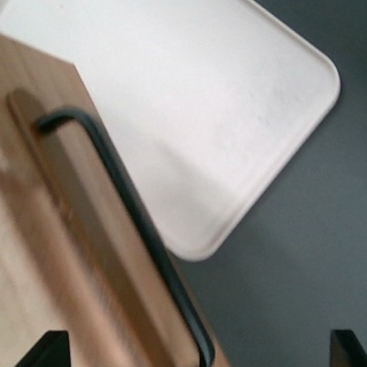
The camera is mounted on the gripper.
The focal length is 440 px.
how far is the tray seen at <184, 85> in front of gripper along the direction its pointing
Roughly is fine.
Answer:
About 14 in.
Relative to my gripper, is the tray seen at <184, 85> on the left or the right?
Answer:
Left.
